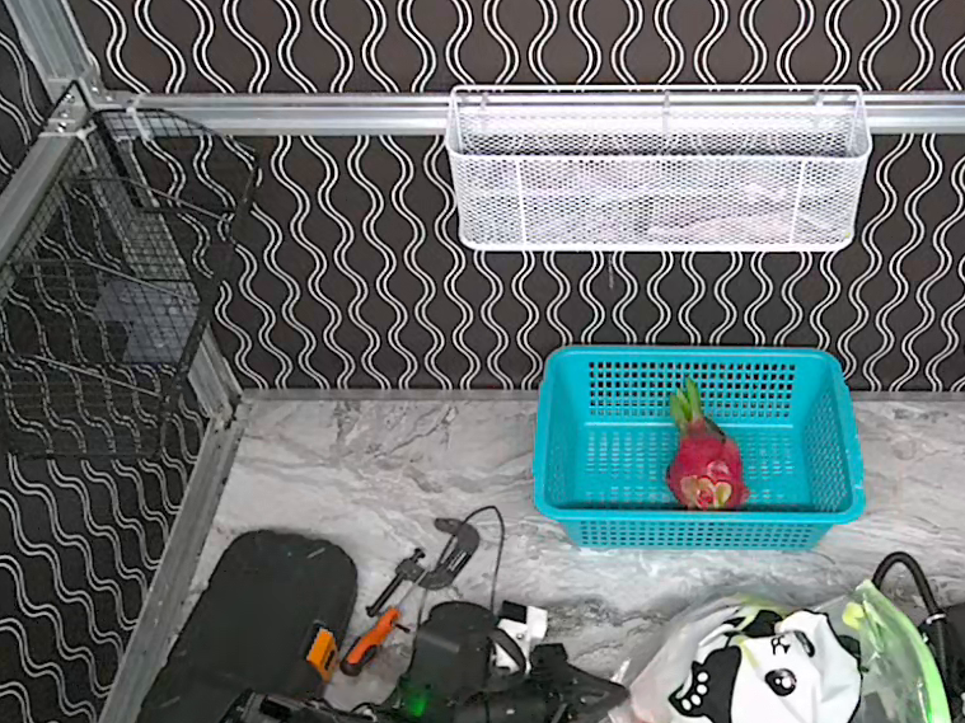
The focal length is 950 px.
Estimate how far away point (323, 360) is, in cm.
123.5
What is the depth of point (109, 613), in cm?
103.4
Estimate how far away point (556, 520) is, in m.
1.071
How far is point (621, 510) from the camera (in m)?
1.120
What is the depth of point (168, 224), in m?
1.073
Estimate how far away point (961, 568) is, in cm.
107.4
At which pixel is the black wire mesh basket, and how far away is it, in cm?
(88, 305), 96.7 cm
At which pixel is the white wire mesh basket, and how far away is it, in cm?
(656, 173), 105.3 cm
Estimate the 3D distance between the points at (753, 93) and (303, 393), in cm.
68.3
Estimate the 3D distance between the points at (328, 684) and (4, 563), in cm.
30.9
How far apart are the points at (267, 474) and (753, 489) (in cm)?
59.1
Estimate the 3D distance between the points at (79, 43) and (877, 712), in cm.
96.4
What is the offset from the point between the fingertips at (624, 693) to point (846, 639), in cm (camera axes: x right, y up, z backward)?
19.6, 6.1, 6.8
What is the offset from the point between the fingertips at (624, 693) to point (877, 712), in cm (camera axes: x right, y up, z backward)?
21.2, 0.7, 11.3
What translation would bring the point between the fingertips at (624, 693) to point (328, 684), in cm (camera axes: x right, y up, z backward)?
-30.3, -0.4, -6.2
